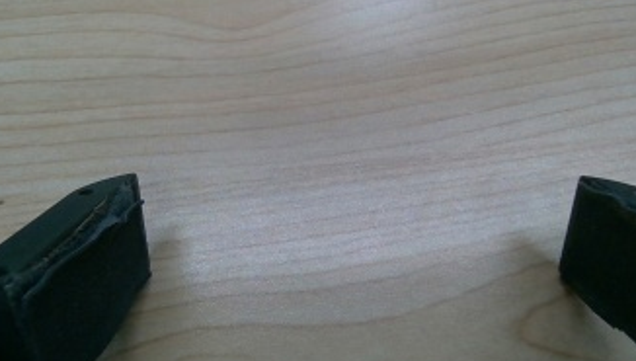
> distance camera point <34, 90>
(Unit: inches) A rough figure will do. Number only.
5
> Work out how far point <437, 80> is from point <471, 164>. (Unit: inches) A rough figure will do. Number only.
1
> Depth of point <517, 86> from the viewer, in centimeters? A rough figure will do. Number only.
12
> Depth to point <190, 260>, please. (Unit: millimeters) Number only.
101
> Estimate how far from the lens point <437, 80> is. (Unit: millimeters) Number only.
122
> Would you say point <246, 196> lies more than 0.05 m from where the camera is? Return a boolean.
true
